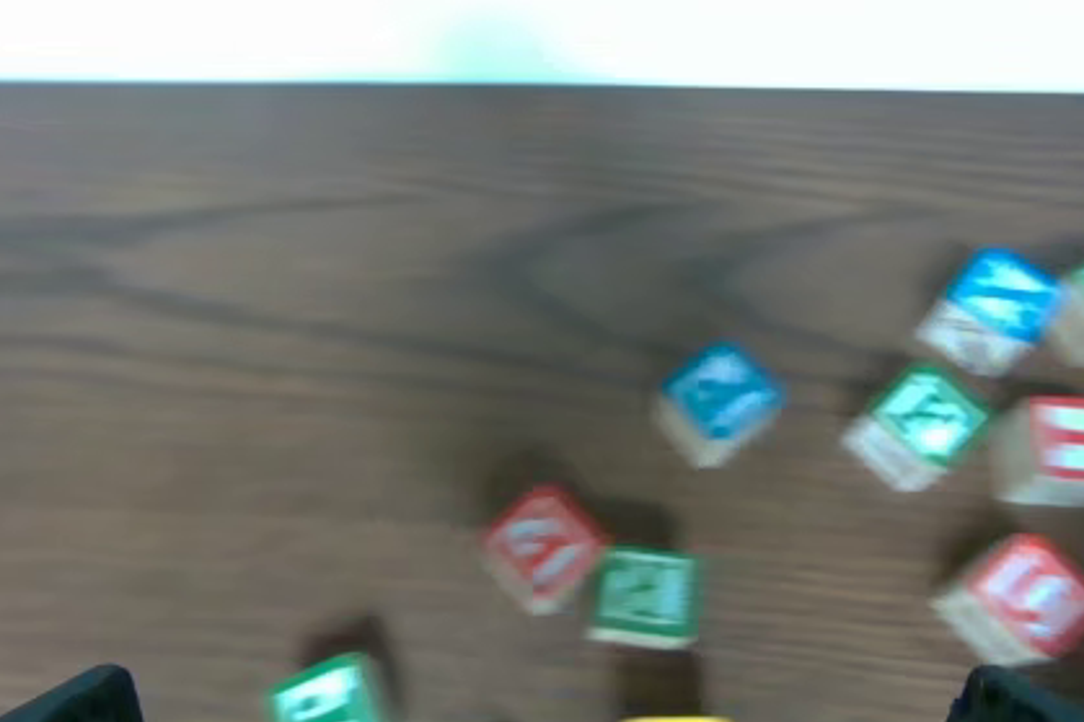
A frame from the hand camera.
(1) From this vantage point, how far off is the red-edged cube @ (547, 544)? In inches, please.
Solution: Its depth is about 11.1 in.
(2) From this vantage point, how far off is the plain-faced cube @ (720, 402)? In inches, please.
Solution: Its depth is about 11.7 in.
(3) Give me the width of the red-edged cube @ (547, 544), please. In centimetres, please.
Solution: Something like 3.6 cm.
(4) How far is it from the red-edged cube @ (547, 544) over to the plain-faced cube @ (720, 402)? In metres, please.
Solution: The distance is about 0.079 m.
